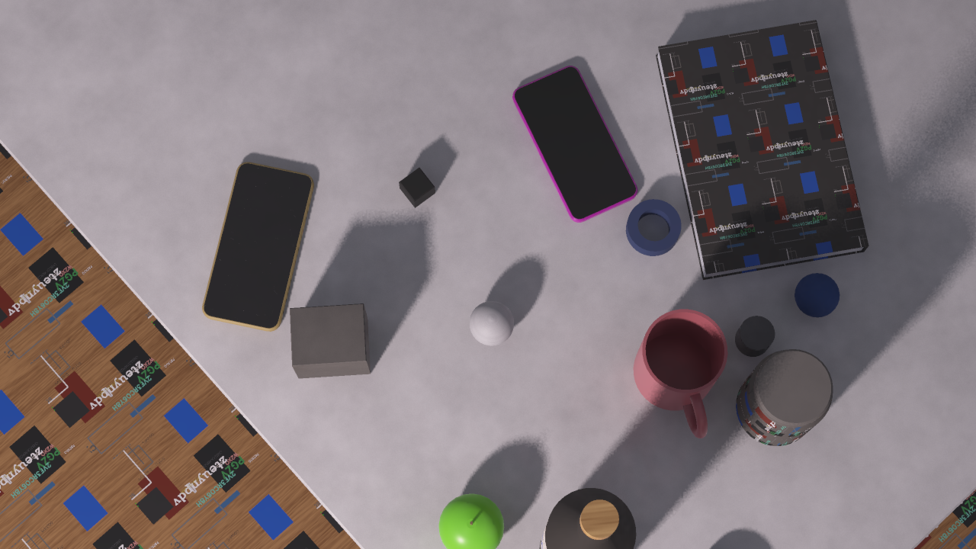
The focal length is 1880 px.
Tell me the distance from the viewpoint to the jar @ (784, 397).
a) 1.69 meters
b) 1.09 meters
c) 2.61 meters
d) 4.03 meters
a
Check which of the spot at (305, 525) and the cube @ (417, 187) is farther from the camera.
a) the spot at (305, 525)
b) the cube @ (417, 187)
a
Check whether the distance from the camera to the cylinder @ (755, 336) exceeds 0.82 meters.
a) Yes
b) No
a
